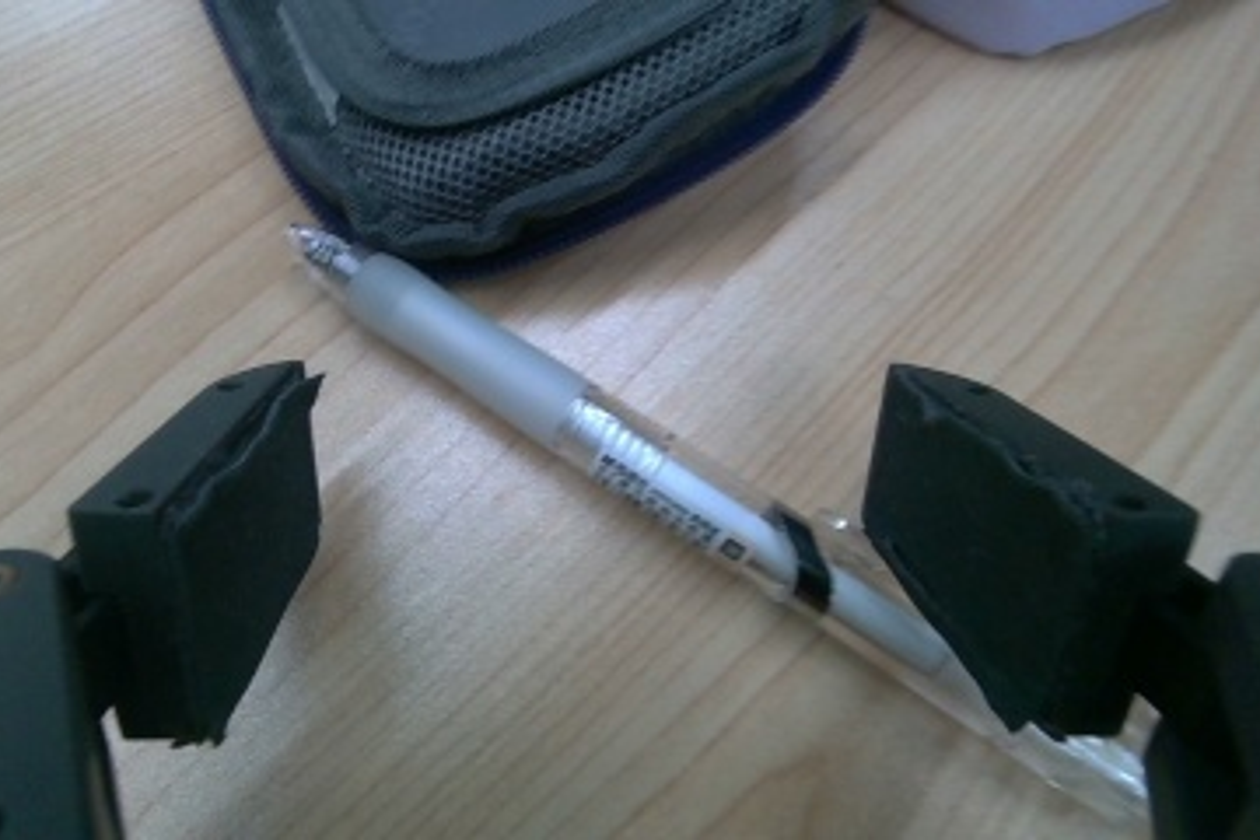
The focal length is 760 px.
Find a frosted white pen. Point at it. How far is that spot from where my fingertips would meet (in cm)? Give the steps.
Where the fingertips would meet: at (614, 433), depth: about 11.2 cm
Frosted white pen: at (477, 355), depth: about 11.3 cm
Forward = object depth - fingertip depth = 11.3 - 11.2 = 0.1 cm
Right of the fingertips: about -2.0 cm
Down from the fingertips: about -1.2 cm
Distance = sqrt(forward^2 + right^2 + down^2) = sqrt(0.1^2 + (-2.0)^2 + (-1.2)^2) = 2.3 cm
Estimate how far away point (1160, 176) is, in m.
0.14
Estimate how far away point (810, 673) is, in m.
0.11
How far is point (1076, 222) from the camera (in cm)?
13.6
